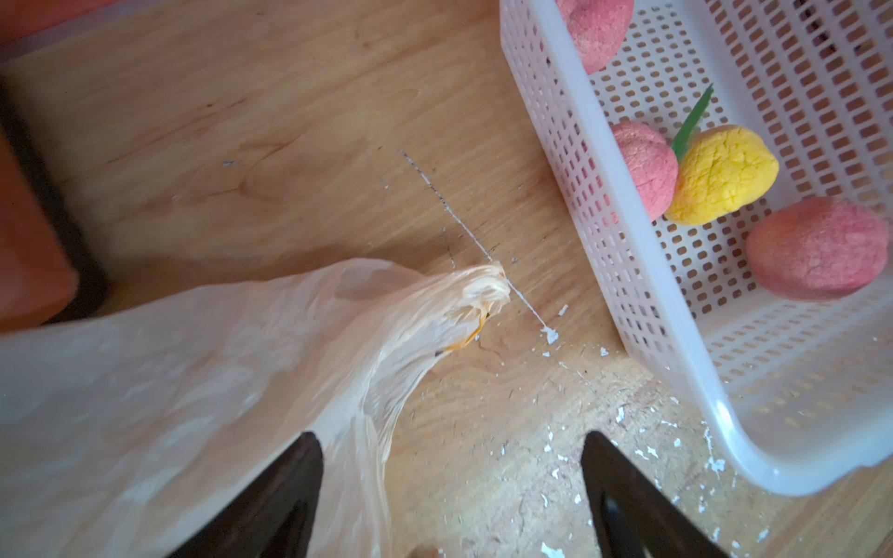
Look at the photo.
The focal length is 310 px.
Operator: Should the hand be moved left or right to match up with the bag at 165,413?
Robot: left
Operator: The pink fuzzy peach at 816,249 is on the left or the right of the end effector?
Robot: right
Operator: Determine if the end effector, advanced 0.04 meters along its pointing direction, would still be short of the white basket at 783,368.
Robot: Yes
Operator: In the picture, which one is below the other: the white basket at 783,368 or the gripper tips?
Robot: The gripper tips
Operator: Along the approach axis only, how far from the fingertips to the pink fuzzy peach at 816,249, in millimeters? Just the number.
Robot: 131
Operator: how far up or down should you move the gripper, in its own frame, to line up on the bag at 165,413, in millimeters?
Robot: 48 down
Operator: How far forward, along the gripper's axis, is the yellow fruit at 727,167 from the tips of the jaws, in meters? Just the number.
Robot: 0.146
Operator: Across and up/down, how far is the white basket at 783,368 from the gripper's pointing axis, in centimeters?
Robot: 20.7 to the right and 5.2 down
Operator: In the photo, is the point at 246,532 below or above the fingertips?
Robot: Below
